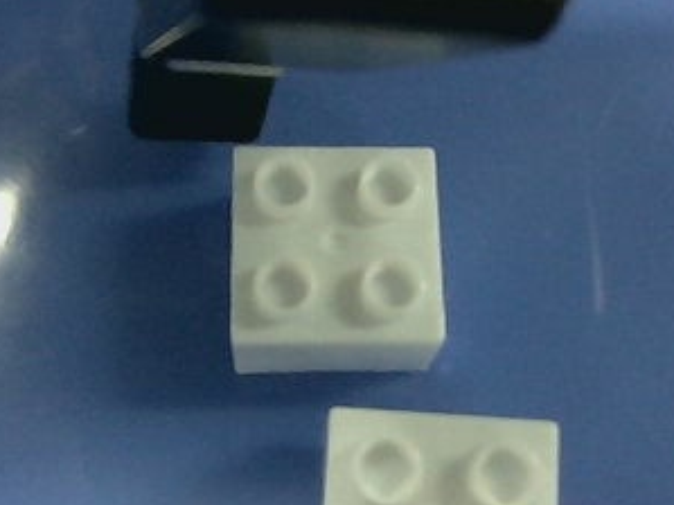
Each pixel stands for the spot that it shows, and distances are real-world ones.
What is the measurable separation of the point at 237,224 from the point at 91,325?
1.34 inches

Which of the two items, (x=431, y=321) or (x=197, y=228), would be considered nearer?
(x=431, y=321)

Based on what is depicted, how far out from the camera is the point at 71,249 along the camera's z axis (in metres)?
0.18

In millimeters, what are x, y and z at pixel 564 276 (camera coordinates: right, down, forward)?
(39, 4, 180)

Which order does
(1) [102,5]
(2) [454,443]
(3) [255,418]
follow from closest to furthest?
(2) [454,443] < (3) [255,418] < (1) [102,5]

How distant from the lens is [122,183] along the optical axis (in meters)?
0.18

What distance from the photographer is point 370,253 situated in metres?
0.16

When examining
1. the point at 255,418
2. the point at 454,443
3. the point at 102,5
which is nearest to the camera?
the point at 454,443

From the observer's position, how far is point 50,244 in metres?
0.18

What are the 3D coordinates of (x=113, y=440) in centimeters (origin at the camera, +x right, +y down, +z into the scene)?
(-3.5, 3.0, 16.7)

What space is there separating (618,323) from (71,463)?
0.09 m

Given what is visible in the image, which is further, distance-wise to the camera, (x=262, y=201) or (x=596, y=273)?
(x=596, y=273)

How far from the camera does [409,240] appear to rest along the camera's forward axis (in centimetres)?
15.8

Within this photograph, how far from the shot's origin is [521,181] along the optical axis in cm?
18.5

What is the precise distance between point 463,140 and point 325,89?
0.03 metres

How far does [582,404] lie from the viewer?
0.568 feet

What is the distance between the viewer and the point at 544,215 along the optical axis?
0.18 m

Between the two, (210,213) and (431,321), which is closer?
(431,321)

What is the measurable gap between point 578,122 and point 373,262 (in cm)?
5.9

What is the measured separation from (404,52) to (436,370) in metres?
0.09

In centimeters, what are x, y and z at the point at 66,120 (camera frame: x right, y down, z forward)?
(-4.7, -2.3, 18.4)

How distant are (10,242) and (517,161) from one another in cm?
8.9

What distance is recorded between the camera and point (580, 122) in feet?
0.62
